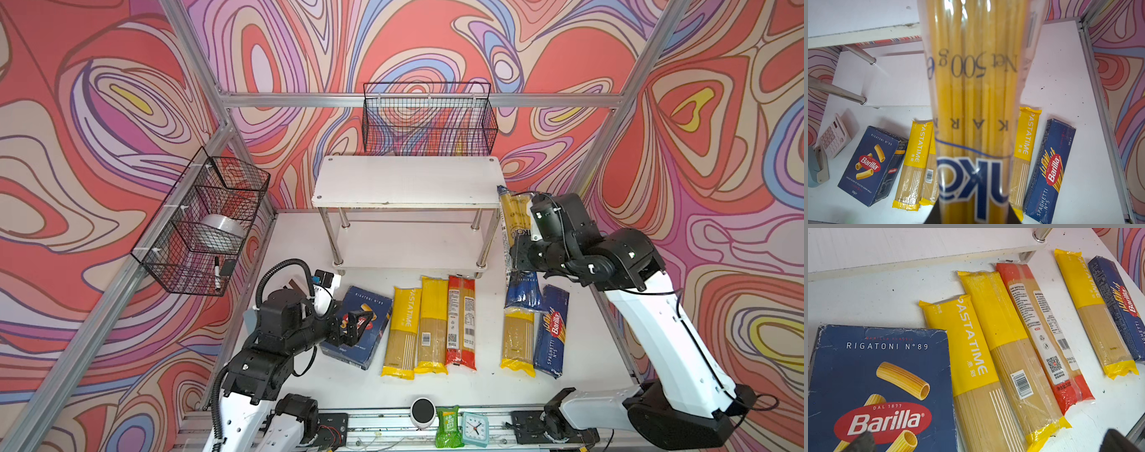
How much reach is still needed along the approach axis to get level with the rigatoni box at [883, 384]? 12.8 centimeters
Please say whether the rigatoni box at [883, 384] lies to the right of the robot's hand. No
